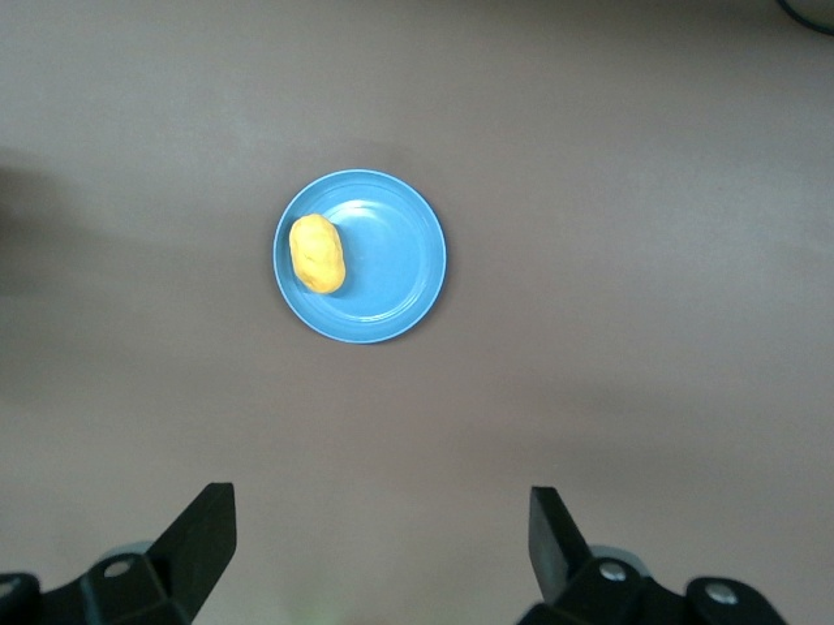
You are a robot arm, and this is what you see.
Q1. Hey, is the yellow potato near (314,237) within 40 in of your fingertips right now?
[a] Yes [b] No
A1. a

